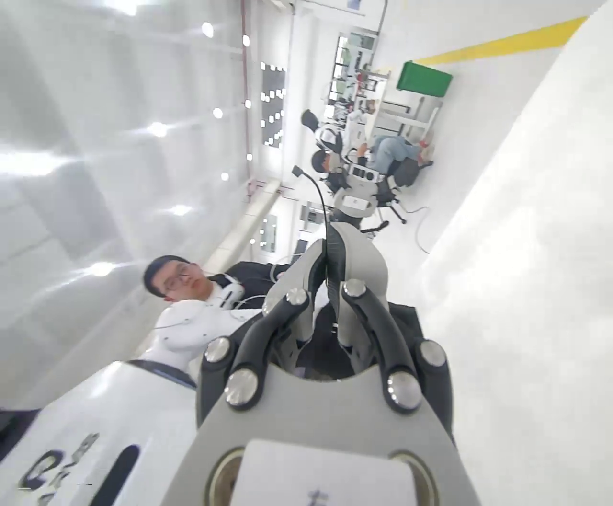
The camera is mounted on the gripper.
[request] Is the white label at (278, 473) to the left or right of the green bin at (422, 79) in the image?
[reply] Left
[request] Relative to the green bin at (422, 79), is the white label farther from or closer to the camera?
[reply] Closer
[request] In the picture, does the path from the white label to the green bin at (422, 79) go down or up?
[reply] Up
